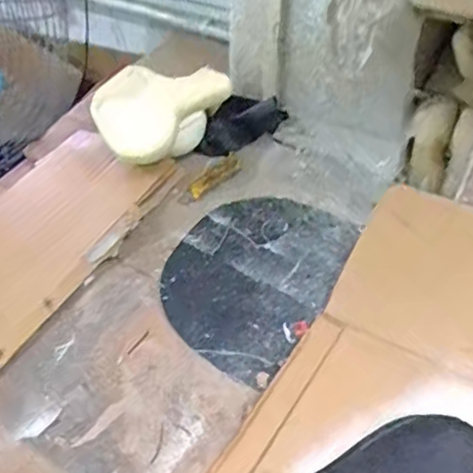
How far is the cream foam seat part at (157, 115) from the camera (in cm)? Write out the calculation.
Edges: (92, 97), (229, 96)
True size ≈ 24.9 cm
Size in the image = √((229 − 92)² + (97 − 96)²) = 137 px
Focal length ≈ 600 px
Depth = focal length × true size / size in the image = 600 × 24.9 / 137 = 109.1 cm
